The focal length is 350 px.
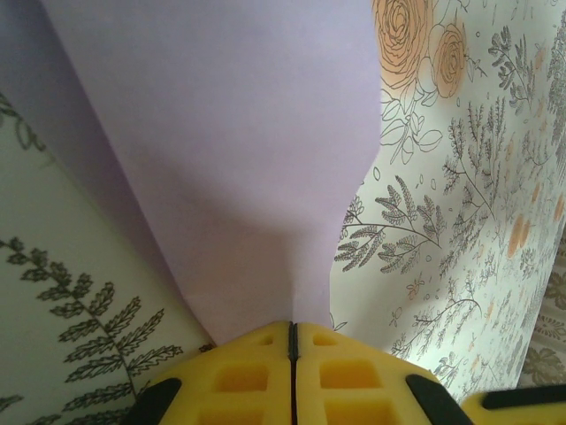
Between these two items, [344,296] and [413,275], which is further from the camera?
[413,275]

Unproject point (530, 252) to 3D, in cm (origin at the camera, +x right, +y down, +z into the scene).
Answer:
(26.2, 4.3, 36.6)

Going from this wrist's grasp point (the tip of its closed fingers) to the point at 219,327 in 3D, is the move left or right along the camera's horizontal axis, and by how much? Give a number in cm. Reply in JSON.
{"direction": "left", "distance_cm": 1.7}

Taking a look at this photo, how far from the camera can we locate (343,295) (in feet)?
0.38

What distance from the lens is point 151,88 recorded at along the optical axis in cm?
5.7

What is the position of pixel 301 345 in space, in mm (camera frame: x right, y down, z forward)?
(3, 29, 76)

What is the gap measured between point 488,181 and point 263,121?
0.18 m

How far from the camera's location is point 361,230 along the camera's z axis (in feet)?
0.37

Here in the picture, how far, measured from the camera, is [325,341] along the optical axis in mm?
80

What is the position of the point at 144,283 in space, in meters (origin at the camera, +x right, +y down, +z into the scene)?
(-0.027, 0.013, 0.064)

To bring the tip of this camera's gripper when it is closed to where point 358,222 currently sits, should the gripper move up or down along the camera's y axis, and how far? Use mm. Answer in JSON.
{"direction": "up", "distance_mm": 31}

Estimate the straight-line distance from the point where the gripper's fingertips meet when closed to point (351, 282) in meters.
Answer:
0.03

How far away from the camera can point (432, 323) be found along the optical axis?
188 mm

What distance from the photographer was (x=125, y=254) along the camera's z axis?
0.199 feet

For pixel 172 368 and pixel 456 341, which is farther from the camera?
pixel 456 341

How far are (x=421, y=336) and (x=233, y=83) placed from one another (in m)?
0.17

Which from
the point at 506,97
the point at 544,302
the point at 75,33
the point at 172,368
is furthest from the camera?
the point at 544,302

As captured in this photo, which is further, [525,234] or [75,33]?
[525,234]

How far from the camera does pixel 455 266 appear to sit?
193 millimetres

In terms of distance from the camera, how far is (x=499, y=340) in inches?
13.71

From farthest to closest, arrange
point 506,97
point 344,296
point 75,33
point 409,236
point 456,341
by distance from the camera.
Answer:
point 456,341 > point 506,97 > point 409,236 > point 344,296 > point 75,33

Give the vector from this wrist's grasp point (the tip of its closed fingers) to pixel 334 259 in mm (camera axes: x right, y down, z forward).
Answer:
(13, -20, 13)

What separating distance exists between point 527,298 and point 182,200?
495mm

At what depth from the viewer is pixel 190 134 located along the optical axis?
6.4cm

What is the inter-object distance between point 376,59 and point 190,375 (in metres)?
0.09

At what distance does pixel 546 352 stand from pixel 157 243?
737 millimetres
